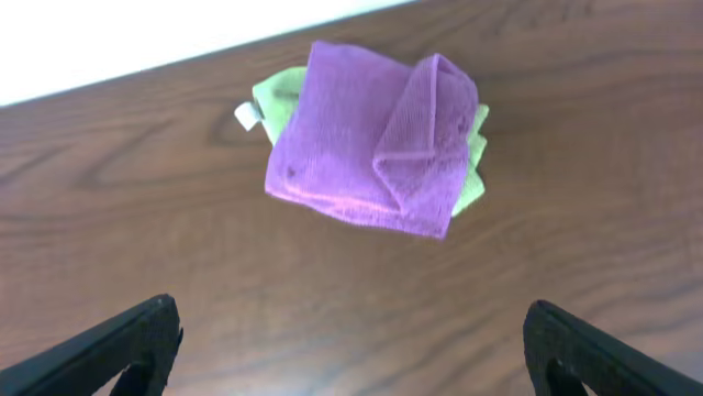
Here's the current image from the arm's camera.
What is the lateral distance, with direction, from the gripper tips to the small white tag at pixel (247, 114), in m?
left by 0.09 m
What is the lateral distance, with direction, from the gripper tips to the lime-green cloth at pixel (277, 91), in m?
left by 0.07 m
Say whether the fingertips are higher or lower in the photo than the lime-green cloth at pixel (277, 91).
lower
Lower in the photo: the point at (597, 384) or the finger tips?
the point at (597, 384)
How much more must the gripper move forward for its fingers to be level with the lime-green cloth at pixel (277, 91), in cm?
26 cm
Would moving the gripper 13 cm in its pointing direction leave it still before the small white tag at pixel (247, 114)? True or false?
true
